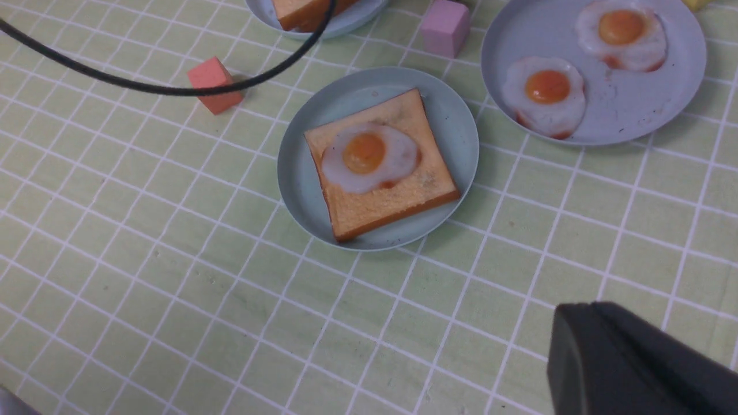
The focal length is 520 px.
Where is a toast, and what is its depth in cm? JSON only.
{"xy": [360, 212], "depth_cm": 45.2}
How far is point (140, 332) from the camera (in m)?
0.475
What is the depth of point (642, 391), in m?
0.076
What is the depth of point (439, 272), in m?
0.438
